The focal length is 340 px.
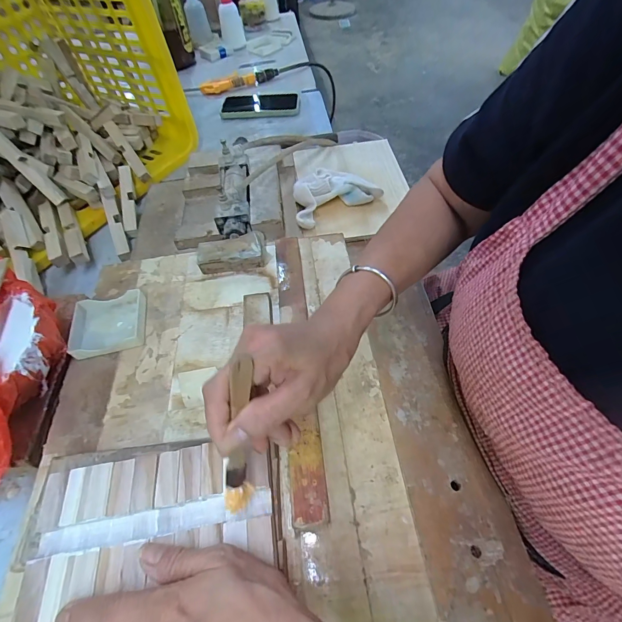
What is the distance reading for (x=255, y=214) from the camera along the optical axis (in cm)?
46.9

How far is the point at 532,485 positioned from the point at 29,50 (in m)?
0.953

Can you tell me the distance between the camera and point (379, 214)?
50.0cm

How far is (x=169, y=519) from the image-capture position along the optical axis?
260 millimetres

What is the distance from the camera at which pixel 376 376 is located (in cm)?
34.5

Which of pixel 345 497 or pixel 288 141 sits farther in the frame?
pixel 288 141

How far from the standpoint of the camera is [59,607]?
22.6 cm

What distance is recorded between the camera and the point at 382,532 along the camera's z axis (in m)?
0.271

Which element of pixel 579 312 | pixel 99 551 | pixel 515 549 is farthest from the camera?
pixel 515 549

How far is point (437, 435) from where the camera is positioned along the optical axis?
332mm

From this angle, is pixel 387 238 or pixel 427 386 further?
pixel 427 386

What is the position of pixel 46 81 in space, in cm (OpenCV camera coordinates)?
(-50.0, -43.3, 64.7)

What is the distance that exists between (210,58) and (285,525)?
3.637 ft

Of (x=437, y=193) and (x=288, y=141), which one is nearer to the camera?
(x=437, y=193)

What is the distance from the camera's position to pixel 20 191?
54.7 centimetres

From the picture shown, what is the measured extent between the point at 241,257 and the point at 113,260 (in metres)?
0.245

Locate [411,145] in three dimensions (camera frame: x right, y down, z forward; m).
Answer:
(0.546, -0.898, 1.862)

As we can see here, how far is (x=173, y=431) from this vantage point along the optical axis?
31.1 centimetres

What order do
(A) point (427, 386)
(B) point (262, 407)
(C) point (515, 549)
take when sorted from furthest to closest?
1. (A) point (427, 386)
2. (C) point (515, 549)
3. (B) point (262, 407)

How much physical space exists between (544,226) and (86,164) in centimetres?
61.2

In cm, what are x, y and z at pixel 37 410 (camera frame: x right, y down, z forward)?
(-27.9, 10.2, 35.0)

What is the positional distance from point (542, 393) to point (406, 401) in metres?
0.178

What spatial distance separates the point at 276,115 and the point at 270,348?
67.0 centimetres
